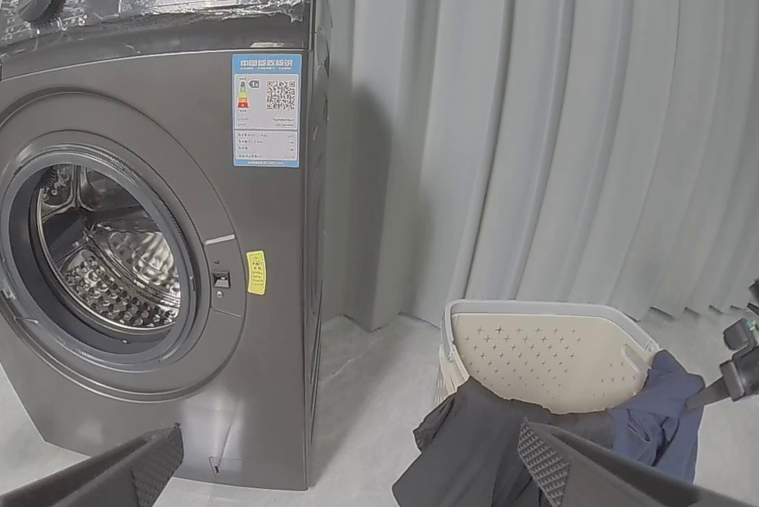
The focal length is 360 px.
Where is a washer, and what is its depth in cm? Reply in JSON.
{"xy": [136, 275], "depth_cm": 71.0}
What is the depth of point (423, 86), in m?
0.88
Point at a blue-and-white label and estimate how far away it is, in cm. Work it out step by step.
Location: (268, 108)
Opposite edges: (266, 54), (266, 166)
Apparent span = 166 − 54 = 112 px
Physical span ≈ 11.0 cm
Distance from the camera = focal length × physical span / apparent span = 360 × 11.0 / 112 = 35.4 cm
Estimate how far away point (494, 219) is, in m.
1.03
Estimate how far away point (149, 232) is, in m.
0.72
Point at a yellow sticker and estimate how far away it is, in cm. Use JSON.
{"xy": [256, 271], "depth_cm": 40.6}
